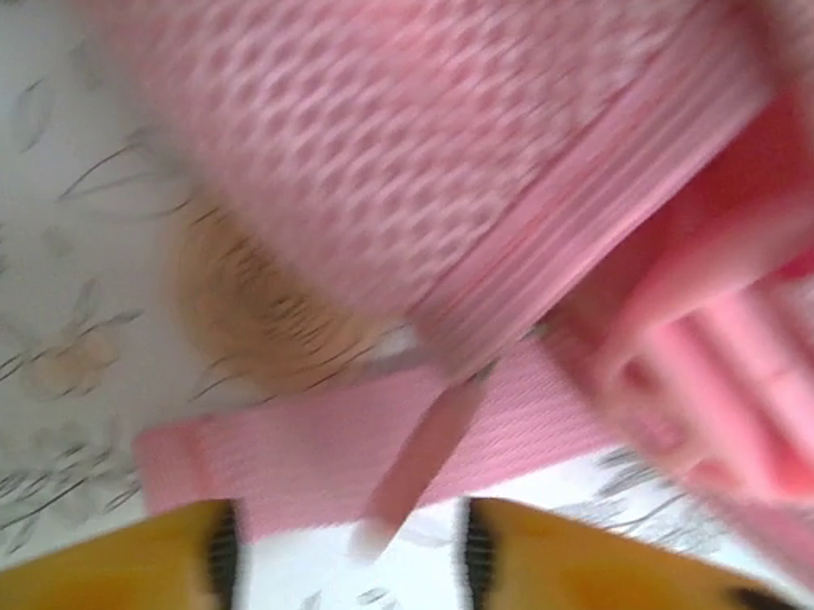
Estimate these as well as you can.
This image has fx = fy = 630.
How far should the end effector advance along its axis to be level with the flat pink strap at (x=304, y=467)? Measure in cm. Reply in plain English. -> Along the tool axis, the flat pink strap at (x=304, y=467) sits beyond the tool tip by 2.8cm.
